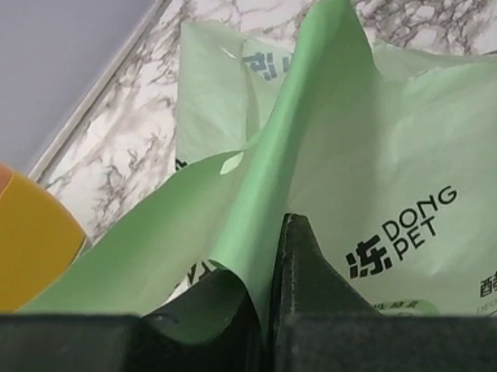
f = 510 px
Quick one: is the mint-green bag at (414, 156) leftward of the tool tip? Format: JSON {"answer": false}
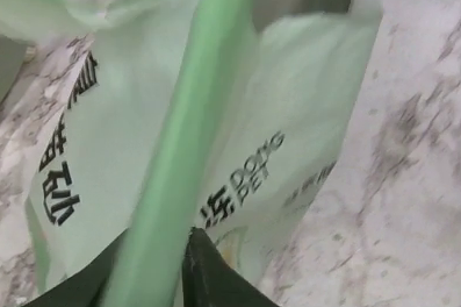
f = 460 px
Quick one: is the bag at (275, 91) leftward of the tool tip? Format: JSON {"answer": false}
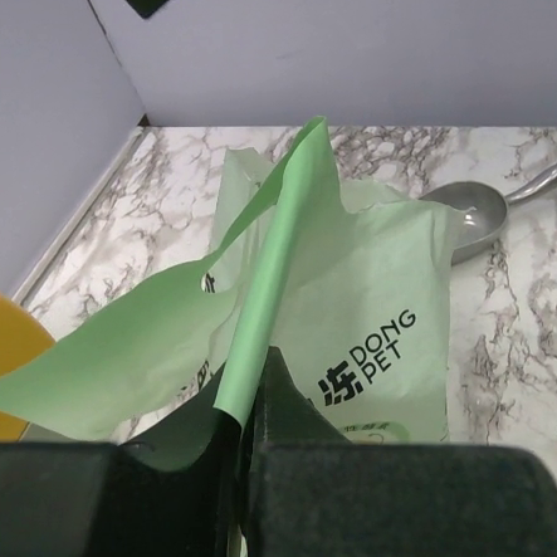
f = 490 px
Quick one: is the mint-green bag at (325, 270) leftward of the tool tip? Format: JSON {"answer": false}
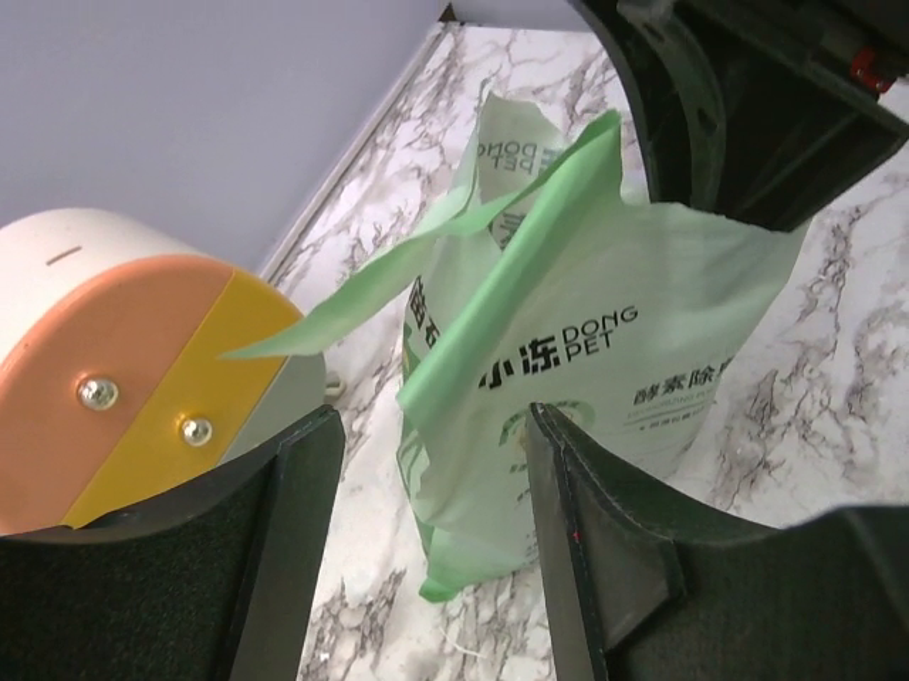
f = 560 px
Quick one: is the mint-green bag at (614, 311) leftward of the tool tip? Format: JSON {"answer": false}
